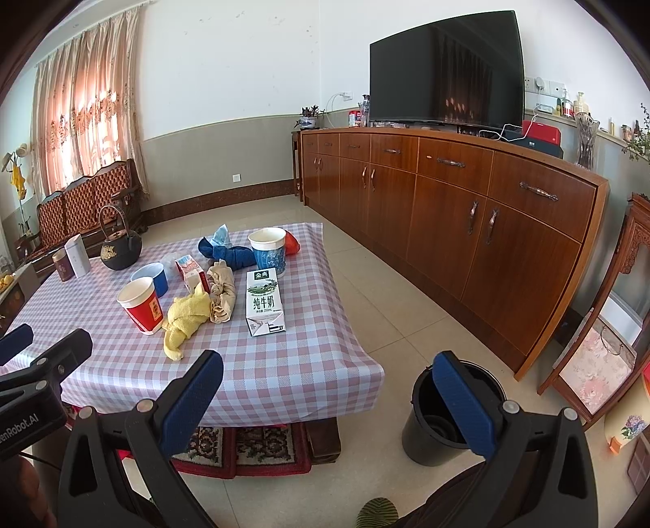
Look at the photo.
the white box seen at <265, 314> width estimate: 52 millimetres
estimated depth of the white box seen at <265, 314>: 336 millimetres
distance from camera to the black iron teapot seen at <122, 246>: 518 millimetres
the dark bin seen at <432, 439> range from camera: 403 millimetres
